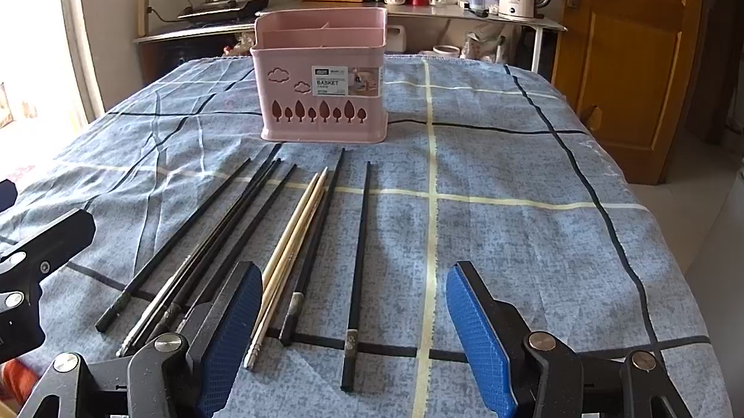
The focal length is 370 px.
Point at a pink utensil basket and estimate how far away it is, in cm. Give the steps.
Location: (318, 61)
Endpoints: (255, 76), (383, 75)
Size in the image = √((383 − 255)² + (76 − 75)²) = 128 px
Actual size ≈ 14.1 cm
Depth = focal length × actual size / size in the image = 370 × 14.1 / 128 = 40.8 cm
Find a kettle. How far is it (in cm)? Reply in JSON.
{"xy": [519, 1], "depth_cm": 114.9}
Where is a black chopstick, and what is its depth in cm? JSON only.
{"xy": [348, 367], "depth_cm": 18.5}
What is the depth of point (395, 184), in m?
0.34
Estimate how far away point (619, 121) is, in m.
1.39
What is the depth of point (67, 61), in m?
1.19
